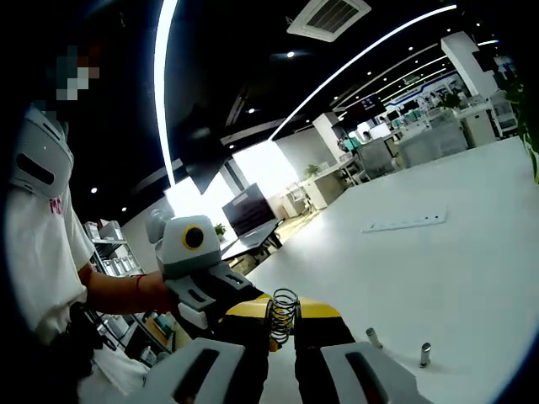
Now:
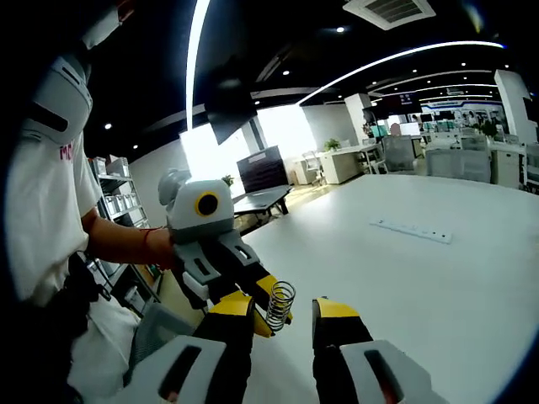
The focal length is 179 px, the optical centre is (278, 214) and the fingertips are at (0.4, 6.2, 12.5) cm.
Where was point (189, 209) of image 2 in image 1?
[177, 243]
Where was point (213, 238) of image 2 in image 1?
[204, 271]
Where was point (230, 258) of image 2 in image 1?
[223, 286]
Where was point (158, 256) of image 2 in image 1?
[153, 296]
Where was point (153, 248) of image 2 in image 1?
[146, 289]
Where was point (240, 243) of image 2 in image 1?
[230, 272]
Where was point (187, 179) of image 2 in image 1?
[172, 217]
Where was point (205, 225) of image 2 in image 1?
[194, 259]
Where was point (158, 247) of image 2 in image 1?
[151, 287]
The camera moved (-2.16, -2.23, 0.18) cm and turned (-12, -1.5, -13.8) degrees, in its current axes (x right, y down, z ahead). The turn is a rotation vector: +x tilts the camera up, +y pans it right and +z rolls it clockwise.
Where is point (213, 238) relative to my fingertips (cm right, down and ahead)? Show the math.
In image 1: (204, 271)
Lens distortion: too large to triangulate
Estimated depth: about 19.0 cm
Right of the camera: about -7.4 cm
Down from the camera: about 2.7 cm
Offset = (right, down, depth) - fingertips = (-7.4, 2.7, 19.0) - (0.4, 6.2, 12.5) = (-7.8, -3.5, 6.5) cm
Is that point where the fingertips would close? no
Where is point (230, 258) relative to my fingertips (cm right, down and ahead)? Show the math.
In image 1: (223, 286)
Lens distortion: too large to triangulate
Estimated depth: about 17.6 cm
Right of the camera: about -5.0 cm
Down from the camera: about 4.6 cm
Offset = (right, down, depth) - fingertips = (-5.0, 4.6, 17.6) - (0.4, 6.2, 12.5) = (-5.4, -1.6, 5.1) cm
Is that point where the fingertips would close? no
